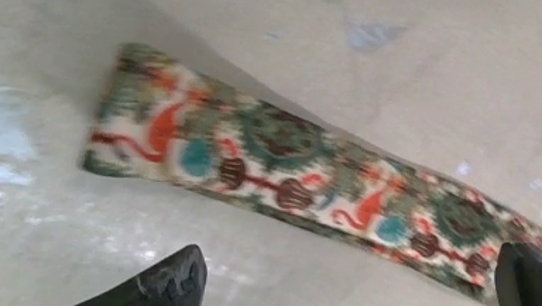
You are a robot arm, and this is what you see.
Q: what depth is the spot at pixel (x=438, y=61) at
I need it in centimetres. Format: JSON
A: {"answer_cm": 26.2}
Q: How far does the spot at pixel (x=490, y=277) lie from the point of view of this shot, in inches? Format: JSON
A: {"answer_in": 12.1}
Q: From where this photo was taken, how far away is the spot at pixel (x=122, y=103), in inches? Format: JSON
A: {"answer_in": 8.7}
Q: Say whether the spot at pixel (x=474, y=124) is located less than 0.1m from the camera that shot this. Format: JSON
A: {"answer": false}
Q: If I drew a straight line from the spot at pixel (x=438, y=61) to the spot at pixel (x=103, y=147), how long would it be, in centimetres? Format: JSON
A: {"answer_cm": 14.1}
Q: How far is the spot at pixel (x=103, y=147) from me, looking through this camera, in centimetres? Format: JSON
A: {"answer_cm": 22.4}
